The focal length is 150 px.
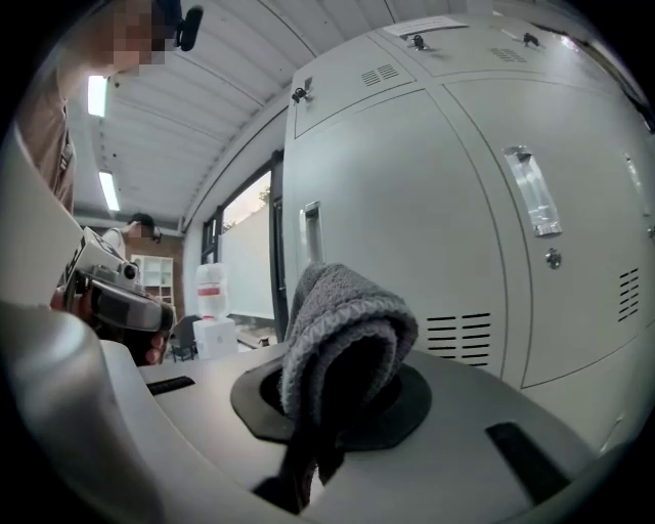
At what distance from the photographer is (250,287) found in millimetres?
1724

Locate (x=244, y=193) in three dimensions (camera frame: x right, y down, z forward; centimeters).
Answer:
(-132.7, -99.1, 201.3)

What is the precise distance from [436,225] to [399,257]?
51 mm

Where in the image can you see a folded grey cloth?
[343,339]

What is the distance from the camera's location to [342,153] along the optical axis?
0.208 metres

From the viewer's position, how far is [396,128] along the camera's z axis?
6.46 inches

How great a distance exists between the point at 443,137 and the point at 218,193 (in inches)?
118.02

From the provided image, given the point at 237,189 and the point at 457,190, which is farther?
the point at 237,189

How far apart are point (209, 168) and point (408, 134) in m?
2.855

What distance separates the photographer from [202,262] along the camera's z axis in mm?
2809

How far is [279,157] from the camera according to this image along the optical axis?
152.6 cm

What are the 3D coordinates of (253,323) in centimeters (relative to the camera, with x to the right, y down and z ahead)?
(-108.5, 86.2, 187.6)

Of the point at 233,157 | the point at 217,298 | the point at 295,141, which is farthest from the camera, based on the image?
the point at 233,157

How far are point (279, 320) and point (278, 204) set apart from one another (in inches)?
41.48

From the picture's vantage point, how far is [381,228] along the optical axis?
0.172 meters

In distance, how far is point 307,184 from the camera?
240 mm

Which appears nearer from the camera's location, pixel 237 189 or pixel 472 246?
pixel 472 246

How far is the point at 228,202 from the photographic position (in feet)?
7.396

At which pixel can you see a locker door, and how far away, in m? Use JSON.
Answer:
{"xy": [409, 193], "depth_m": 0.156}
